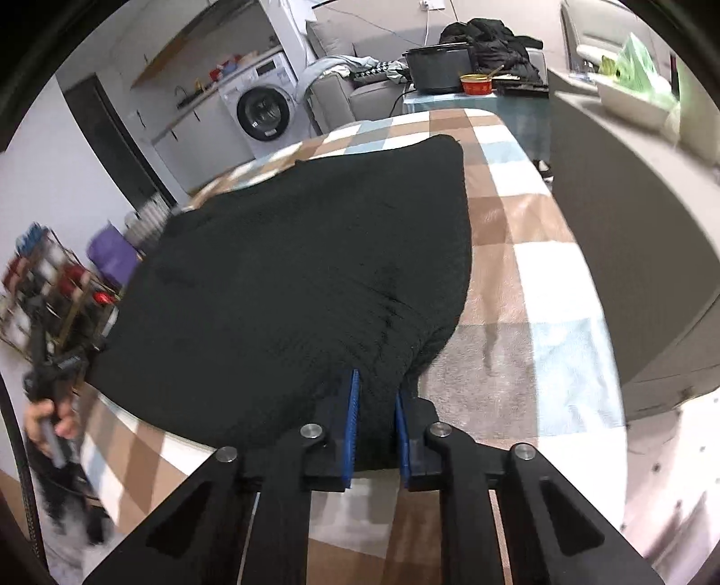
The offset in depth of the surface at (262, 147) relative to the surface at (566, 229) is 185.2 centimeters.
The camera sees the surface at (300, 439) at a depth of 7.2 centimeters.
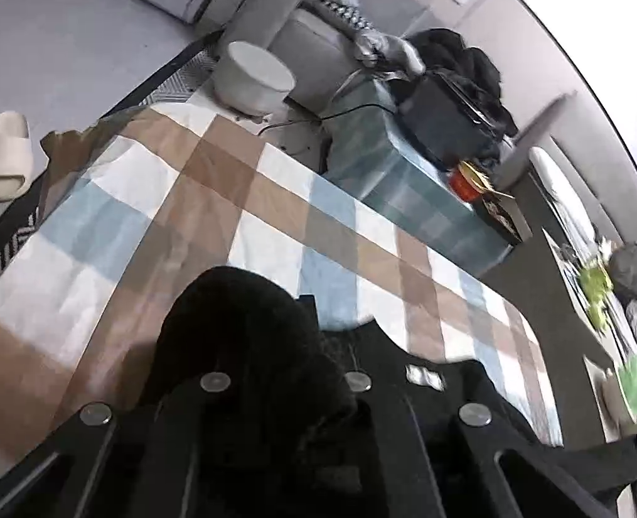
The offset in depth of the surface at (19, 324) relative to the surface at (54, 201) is -6.6 centimeters.
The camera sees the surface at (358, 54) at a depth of 159.7 centimeters.
